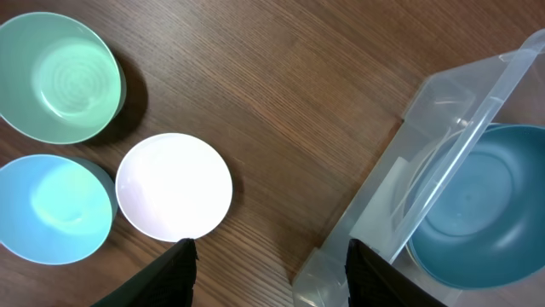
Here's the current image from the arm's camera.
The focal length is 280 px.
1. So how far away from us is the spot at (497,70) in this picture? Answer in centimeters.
23 centimeters
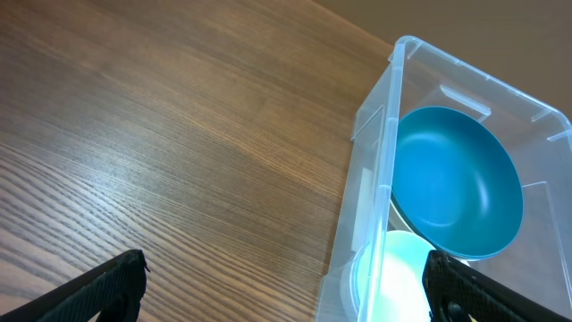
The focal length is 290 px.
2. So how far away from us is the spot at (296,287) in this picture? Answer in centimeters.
33 centimeters
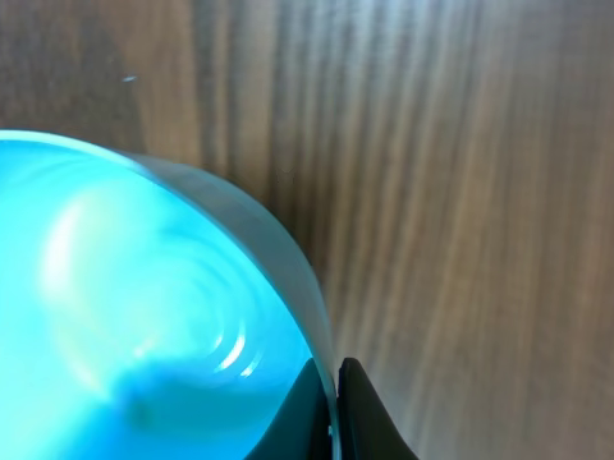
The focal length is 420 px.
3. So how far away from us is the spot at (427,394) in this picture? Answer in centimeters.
15 centimeters
